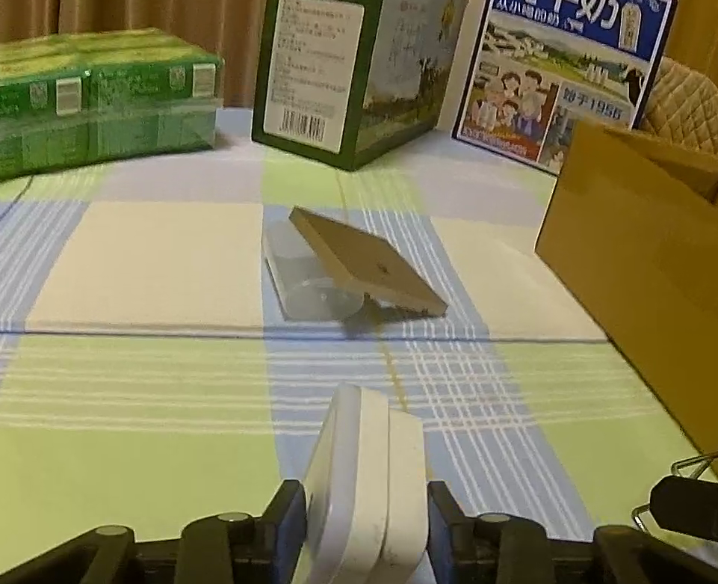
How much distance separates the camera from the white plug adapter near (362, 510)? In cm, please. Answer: 12.3 centimeters
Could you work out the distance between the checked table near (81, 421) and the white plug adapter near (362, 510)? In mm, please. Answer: 179 millimeters
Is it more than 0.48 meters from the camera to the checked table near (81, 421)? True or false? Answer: False
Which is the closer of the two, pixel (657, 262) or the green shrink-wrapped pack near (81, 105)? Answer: Pixel (657, 262)
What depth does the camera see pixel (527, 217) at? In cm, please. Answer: 54.3 centimeters
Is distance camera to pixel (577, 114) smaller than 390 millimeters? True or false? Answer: False
